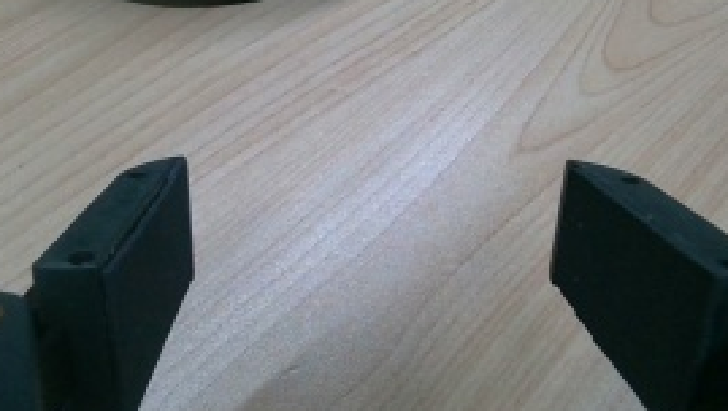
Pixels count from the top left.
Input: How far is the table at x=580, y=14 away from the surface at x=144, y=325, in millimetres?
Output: Roughly 175 millimetres in a straight line.
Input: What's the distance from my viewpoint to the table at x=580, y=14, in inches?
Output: Depth: 7.7 inches.
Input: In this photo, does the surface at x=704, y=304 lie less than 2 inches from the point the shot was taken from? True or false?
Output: False
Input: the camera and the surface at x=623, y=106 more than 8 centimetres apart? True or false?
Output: True
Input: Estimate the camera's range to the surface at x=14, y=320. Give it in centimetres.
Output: 6.0 centimetres, roughly.
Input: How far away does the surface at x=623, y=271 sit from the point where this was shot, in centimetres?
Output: Looks like 8.5 centimetres.
